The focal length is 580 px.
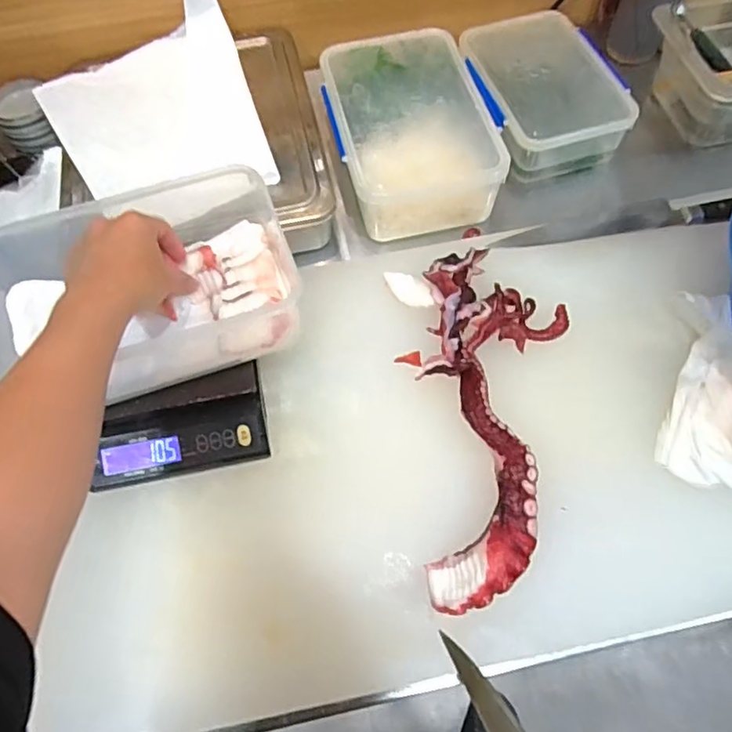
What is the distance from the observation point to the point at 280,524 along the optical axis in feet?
1.604

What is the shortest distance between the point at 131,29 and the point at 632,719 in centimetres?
146.8

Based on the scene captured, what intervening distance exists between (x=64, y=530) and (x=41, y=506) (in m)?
0.021

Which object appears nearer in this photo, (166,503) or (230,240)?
(166,503)

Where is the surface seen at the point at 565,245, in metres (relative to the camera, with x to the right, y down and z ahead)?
(0.204, -0.123, 0.596)

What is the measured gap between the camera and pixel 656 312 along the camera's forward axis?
549mm

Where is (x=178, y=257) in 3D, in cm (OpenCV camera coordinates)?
(-17.1, -9.9, 53.0)

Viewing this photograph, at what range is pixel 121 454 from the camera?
0.487m

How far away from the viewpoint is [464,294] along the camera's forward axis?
574 mm

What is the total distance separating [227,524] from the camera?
491 mm

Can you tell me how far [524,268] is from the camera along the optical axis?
587 millimetres

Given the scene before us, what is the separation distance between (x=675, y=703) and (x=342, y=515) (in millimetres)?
1092

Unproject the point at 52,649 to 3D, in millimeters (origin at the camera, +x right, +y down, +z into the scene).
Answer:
(-244, 220, 452)

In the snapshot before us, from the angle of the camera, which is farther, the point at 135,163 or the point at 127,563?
the point at 135,163

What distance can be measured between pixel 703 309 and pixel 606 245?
0.359 ft

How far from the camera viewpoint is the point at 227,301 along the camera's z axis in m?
0.517

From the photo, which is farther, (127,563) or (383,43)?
(383,43)

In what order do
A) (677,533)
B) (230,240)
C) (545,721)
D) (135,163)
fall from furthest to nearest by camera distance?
1. (545,721)
2. (135,163)
3. (230,240)
4. (677,533)

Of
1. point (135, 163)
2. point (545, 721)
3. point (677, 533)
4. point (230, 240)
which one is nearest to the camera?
point (677, 533)

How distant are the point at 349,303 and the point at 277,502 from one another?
20.3 cm

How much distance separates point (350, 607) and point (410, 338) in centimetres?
24.4

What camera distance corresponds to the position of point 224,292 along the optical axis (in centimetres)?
52.1

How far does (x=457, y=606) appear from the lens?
1.416 ft
